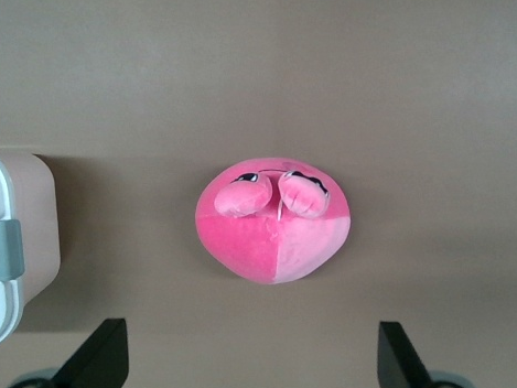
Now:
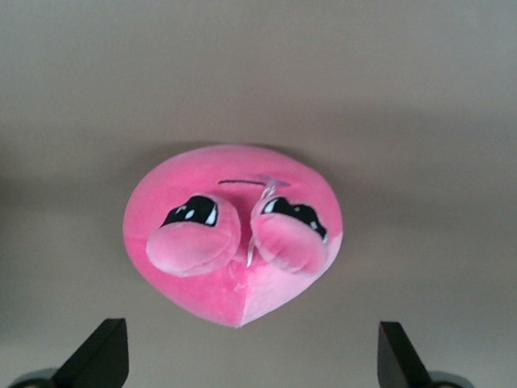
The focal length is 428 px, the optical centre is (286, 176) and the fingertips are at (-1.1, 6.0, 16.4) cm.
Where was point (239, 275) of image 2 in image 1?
[273, 227]
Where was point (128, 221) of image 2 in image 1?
[199, 207]
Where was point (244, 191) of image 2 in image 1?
[275, 174]
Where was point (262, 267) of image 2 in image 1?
[289, 221]
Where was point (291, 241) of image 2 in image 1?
[303, 191]
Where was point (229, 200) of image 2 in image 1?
[265, 175]
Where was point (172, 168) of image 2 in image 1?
[229, 168]
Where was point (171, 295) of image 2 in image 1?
[227, 256]
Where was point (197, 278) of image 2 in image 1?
[246, 233]
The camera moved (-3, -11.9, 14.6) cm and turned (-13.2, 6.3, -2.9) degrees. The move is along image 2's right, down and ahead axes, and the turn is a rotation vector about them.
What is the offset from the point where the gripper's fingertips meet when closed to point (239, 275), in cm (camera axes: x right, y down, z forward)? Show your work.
Match in image 1: (273, 227)
Lens distortion: small
Without the rotation = (273, 227) rotated by (13.2, -6.3, 2.9) degrees = (225, 126)
Parallax in y = 126 - 275 = -149 px
Pixels from centre = 126 - 176 = -50 px
Depth = (focal length * move down - pixels from centre * move ahead) / parallax = (428 * (-11.9) - (-50) * 14.6) / (-149) = (-5093.2 - (-730)) / (-149) = -4363.2 / (-149) = 29.3 cm
Right of the camera = (x - centre x) * depth / focal length = (239 - 286) * 29.3 / 428 = -3.2 cm
Down from the camera = (y - centre y) * depth / focal length = (275 - 176) * 29.3 / 428 = 6.8 cm
Offset = (right, down, depth) - fingertips = (-3.2, 6.8, 29.3) - (-1.1, 6.0, 16.4) = (-2.1, 0.8, 12.9) cm
Would the fingertips close on that exact spot? no
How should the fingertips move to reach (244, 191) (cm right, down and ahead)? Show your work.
Match in image 1: (275, 174)
Lens distortion: small
Without the rotation = (275, 174) rotated by (13.2, -6.3, 2.9) degrees = (229, 71)
Parallax in y = 71 - 191 = -120 px
Pixels from centre = 71 - 176 = -105 px
Depth = (focal length * move down - pixels from centre * move ahead) / parallax = (428 * (-11.9) - (-105) * 14.6) / (-120) = (-5093.2 - (-1533)) / (-120) = -3560.2 / (-120) = 29.7 cm
Right of the camera = (x - centre x) * depth / focal length = (244 - 286) * 29.7 / 428 = -2.9 cm
Down from the camera = (y - centre y) * depth / focal length = (191 - 176) * 29.7 / 428 = 1.0 cm
Offset = (right, down, depth) - fingertips = (-2.9, 1.0, 29.7) - (-1.1, 6.0, 16.4) = (-1.8, -5.0, 13.3) cm
Would the fingertips close on that exact spot? no
